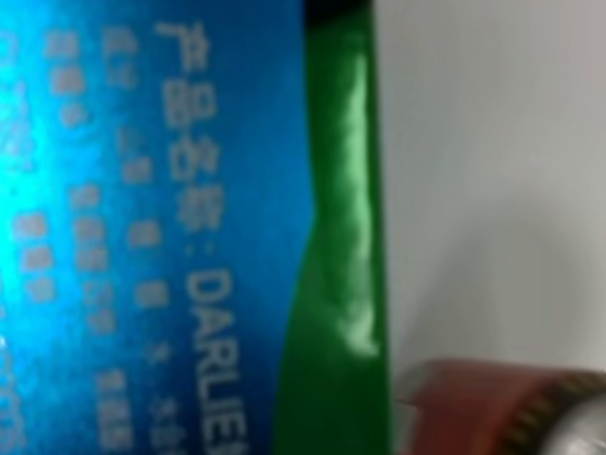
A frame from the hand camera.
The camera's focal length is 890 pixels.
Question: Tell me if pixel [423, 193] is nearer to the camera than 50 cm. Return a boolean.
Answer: True

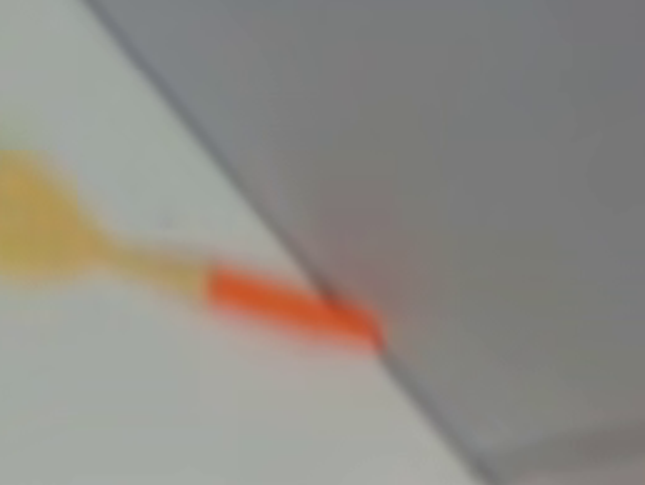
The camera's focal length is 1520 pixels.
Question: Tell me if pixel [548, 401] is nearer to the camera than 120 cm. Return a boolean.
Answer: True

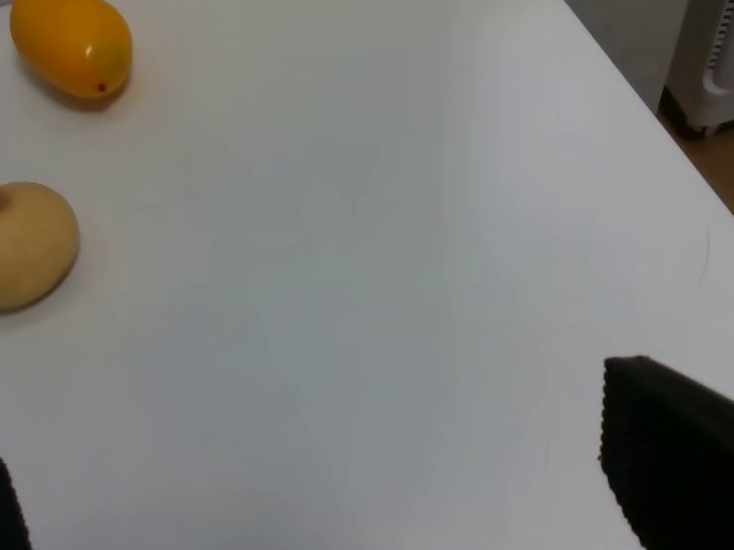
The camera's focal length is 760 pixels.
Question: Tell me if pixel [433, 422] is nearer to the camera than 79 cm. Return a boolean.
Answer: True

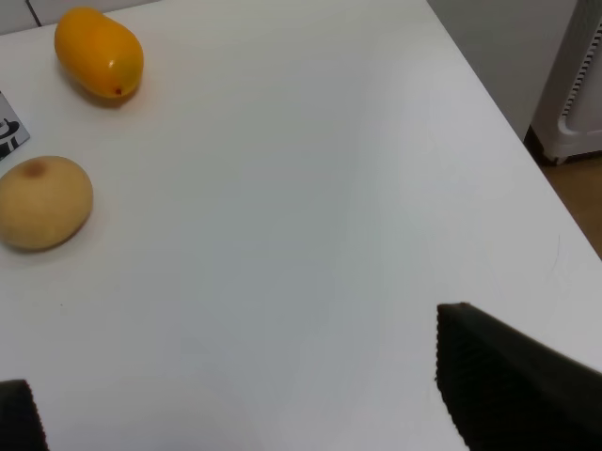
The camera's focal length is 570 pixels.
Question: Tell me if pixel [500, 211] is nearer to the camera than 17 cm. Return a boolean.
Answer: False

